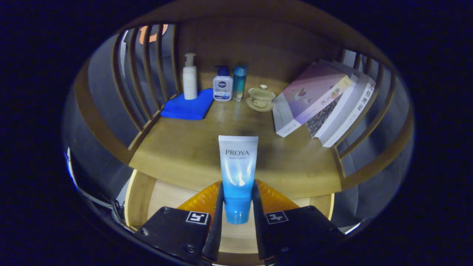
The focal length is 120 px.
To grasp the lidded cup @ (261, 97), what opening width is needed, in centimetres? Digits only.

6.8

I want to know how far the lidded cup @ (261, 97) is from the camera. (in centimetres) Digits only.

30.6

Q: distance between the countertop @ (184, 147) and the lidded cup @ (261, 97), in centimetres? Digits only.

24.1

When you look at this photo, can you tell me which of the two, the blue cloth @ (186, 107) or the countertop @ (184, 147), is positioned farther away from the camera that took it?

blue cloth

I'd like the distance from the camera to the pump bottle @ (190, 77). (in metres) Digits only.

0.290

